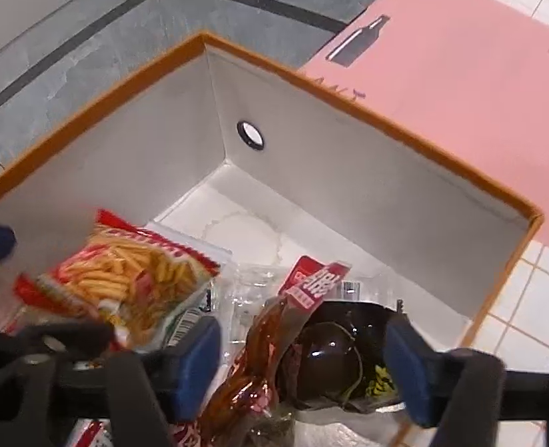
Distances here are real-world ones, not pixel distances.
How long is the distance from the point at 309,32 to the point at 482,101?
0.815m

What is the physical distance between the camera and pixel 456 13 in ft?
1.545

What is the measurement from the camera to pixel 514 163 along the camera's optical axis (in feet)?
1.150

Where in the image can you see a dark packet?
(346, 354)

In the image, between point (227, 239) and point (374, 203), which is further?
point (227, 239)

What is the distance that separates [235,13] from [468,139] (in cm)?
97.7

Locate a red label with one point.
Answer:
(312, 281)

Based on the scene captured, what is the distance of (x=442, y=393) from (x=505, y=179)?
0.299 metres

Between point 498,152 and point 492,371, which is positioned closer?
point 492,371

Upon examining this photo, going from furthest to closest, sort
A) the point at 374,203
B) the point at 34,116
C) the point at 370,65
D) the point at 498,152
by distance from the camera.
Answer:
1. the point at 34,116
2. the point at 370,65
3. the point at 498,152
4. the point at 374,203

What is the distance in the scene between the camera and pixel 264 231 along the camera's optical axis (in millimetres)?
322

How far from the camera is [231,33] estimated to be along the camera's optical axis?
1.142 meters

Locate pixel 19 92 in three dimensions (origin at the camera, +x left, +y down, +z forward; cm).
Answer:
(63.3, -31.7, 108.5)

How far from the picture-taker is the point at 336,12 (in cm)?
117.2

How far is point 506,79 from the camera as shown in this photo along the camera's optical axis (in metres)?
0.407

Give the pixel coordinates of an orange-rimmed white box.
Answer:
[366, 174]

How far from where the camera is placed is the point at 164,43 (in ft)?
3.730

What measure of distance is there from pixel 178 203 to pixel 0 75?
3.653 feet

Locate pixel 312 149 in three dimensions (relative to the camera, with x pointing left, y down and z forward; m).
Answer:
(-0.022, -0.042, 0.283)

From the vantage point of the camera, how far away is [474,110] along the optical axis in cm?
38.6

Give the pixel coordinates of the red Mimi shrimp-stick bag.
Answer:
(126, 281)
